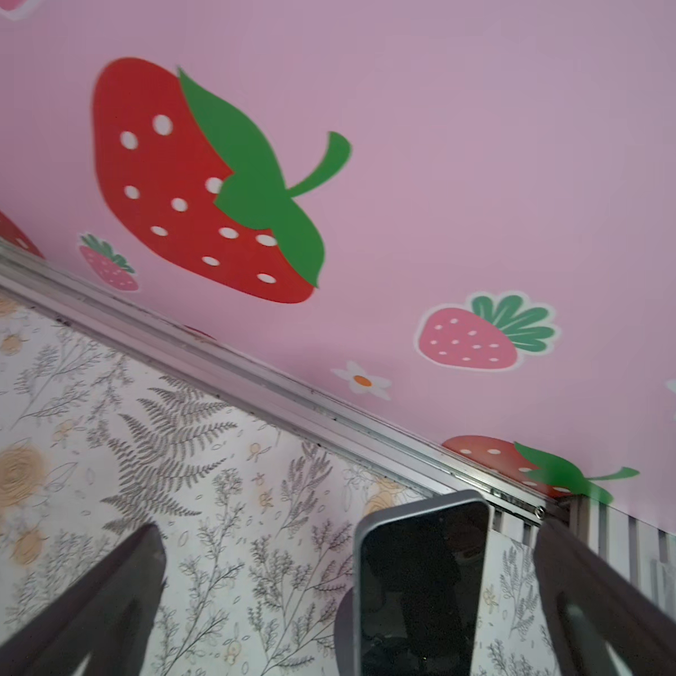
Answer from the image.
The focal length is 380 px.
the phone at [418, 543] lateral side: right
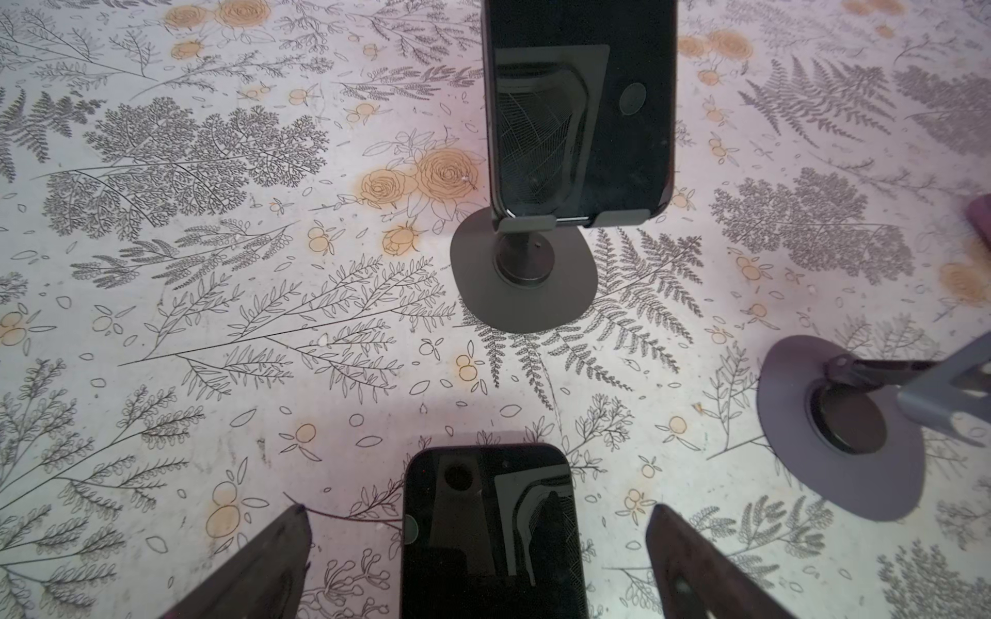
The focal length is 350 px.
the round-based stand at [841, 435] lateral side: right
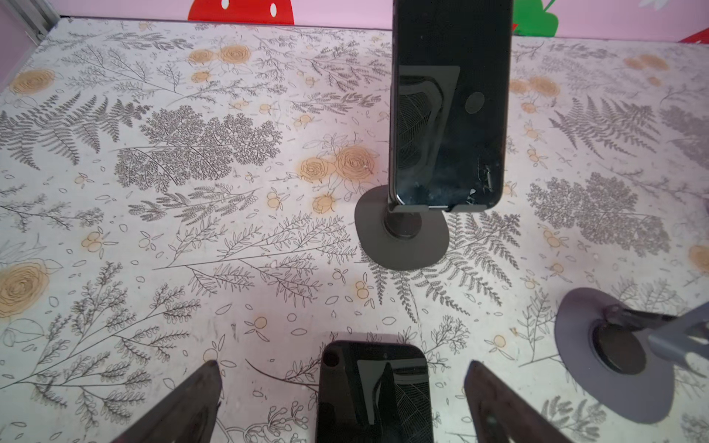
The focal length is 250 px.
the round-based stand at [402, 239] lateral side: right
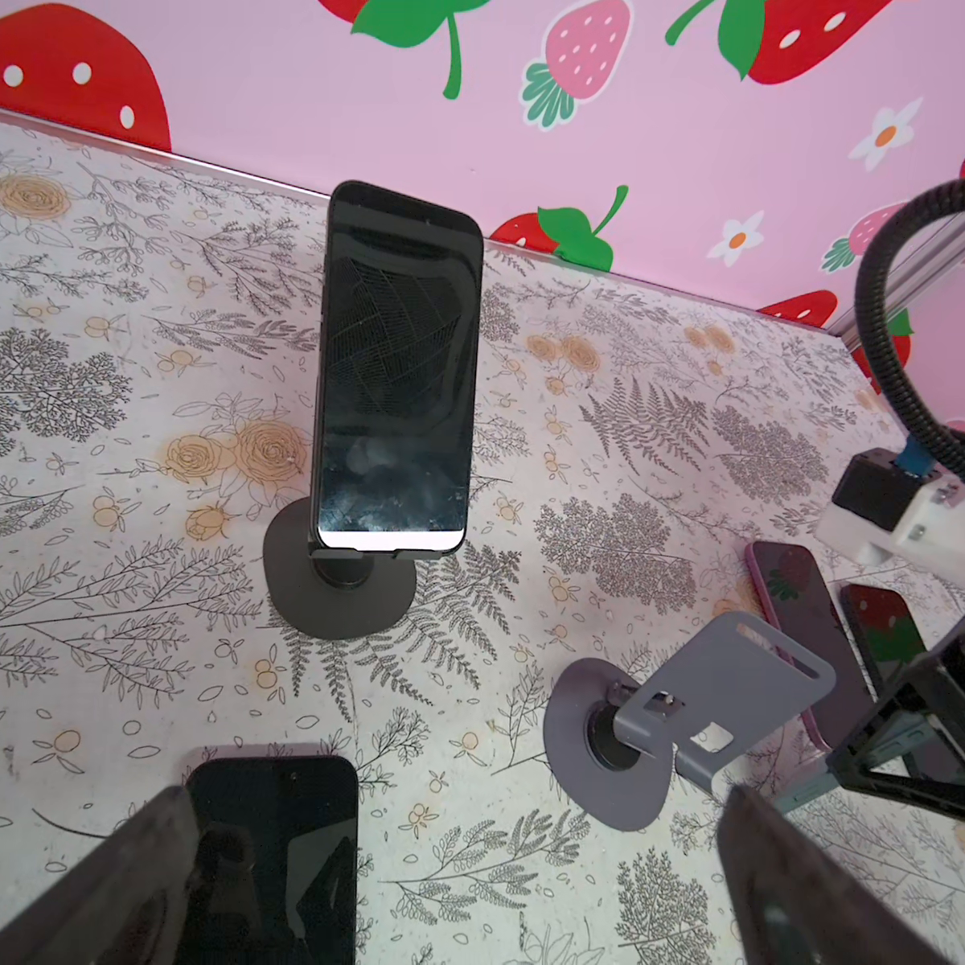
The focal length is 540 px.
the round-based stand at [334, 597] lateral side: left
